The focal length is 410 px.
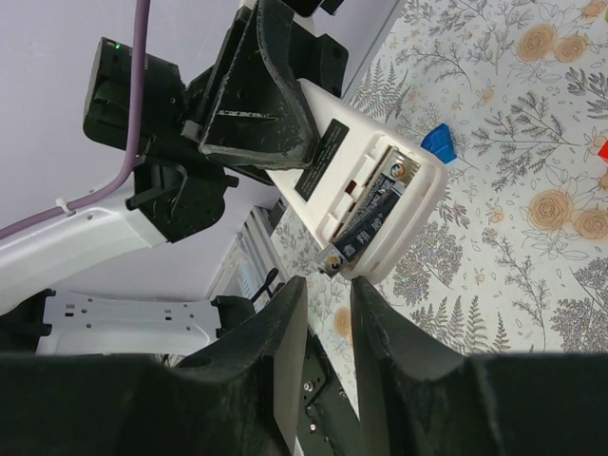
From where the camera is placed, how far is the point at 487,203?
0.421 meters

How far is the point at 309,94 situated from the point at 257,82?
4.2 centimetres

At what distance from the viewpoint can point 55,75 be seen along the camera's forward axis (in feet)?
1.947

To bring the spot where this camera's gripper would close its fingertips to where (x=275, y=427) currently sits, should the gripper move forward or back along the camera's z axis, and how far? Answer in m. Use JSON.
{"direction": "back", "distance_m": 0.078}

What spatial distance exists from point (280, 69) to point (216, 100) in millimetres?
45

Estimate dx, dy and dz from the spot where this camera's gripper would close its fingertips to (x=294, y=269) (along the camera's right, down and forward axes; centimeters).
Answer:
(-2.3, 4.9, 54.1)

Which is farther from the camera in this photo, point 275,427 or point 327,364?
point 327,364

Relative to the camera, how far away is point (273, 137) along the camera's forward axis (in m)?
0.205

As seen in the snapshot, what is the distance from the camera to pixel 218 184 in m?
0.359

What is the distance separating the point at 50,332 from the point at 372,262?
1.384 feet

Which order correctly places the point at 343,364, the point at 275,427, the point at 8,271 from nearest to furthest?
the point at 275,427, the point at 8,271, the point at 343,364

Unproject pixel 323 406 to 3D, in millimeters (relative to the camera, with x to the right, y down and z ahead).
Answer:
(27, 246, 562)

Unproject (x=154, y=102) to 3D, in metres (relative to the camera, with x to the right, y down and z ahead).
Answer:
(-0.106, -0.090, 0.301)

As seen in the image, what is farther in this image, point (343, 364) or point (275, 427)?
point (343, 364)

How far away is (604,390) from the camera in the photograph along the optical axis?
30 millimetres

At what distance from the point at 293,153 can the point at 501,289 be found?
301 millimetres

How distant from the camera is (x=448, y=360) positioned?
0.229ft

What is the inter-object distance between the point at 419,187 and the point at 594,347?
0.956 ft

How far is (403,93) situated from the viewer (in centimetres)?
56.0

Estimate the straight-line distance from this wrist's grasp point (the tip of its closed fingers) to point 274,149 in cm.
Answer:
8.1

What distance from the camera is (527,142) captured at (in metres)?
0.398

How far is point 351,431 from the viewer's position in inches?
20.25

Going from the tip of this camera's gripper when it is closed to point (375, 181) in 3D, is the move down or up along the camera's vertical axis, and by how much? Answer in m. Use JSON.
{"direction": "up", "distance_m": 0.037}

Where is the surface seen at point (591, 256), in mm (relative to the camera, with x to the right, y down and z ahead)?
(245, 24, 331)

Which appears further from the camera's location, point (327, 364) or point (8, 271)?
point (327, 364)

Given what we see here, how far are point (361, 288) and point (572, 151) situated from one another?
34.0cm

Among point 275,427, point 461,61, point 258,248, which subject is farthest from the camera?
point 258,248
